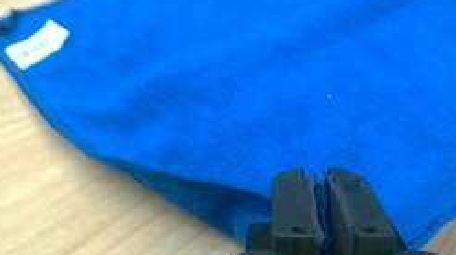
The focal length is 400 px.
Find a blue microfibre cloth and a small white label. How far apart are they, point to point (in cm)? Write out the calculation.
Blue microfibre cloth: pixel (238, 70), depth ~ 21.7 cm
Small white label: pixel (32, 50), depth ~ 23.1 cm
Gap across the image ~ 12.3 cm
Depth gap = 23.1 - 21.7 = 1.4 cm
Total distance = sqrt(gap across the image**2 + depth gap**2) = sqrt(12.3**2 + 1.4**2) = 12.4 cm
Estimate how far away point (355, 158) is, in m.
0.188
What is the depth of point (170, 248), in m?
0.166
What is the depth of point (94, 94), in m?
0.210
